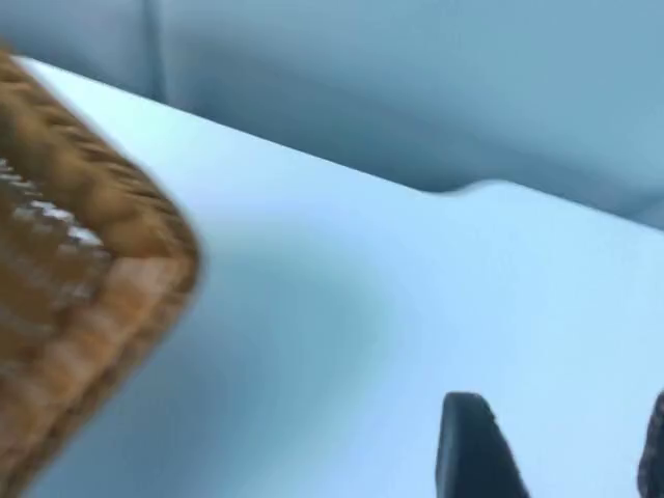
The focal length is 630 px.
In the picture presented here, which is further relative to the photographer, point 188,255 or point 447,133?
point 447,133

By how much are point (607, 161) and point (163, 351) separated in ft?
1.134

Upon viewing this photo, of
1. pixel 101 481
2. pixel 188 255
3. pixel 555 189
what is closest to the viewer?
pixel 188 255

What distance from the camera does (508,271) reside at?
0.445 metres

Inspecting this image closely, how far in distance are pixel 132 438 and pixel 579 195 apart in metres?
0.377

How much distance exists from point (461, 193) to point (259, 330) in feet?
0.584

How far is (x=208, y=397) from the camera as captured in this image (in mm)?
380

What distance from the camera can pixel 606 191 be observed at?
1.645 ft

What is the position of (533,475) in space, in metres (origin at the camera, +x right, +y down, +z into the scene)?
(0.128, 0.132, 0.403)

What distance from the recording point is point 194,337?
0.390 metres

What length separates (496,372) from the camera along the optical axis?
1.377 feet

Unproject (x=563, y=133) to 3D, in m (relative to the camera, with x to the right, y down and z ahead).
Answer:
(0.168, -0.097, 0.460)

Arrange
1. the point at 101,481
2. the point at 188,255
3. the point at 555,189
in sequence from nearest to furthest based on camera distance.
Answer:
the point at 188,255 → the point at 101,481 → the point at 555,189

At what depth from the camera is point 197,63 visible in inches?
19.74

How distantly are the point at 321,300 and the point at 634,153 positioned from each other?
0.252 meters

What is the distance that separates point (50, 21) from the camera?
0.485 metres

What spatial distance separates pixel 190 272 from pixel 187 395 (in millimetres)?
127

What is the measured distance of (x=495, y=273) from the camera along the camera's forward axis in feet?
1.453

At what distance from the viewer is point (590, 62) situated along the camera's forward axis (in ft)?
1.300

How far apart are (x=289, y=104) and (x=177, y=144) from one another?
12.1cm

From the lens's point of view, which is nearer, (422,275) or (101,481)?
(101,481)

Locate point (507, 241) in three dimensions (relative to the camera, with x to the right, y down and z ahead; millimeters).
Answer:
(126, -19, 453)

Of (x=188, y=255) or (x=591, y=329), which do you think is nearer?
(x=188, y=255)
